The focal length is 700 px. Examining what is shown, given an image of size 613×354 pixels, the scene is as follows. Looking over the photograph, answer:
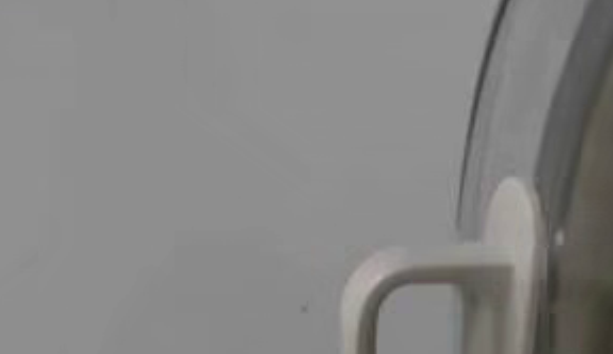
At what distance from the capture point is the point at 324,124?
48.0 cm

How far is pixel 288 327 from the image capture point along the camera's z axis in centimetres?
48.7

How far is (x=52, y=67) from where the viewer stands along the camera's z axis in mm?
479

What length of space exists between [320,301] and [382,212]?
0.076 m

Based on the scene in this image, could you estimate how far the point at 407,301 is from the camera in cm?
48.8

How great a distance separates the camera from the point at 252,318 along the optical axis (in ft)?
1.595

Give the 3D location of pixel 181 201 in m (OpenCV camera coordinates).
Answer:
(-0.085, 0.017, 0.482)

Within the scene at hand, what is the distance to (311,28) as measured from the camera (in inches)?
18.75

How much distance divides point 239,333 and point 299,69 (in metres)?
0.186

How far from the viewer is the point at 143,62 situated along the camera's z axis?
1.565ft

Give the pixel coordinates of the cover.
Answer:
(588,156)

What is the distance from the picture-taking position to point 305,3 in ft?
1.559

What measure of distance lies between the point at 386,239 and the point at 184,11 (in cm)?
20.5

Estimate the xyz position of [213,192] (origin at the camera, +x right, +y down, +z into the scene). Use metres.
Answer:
(-0.063, 0.012, 0.481)

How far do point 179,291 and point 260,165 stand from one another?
10.4cm
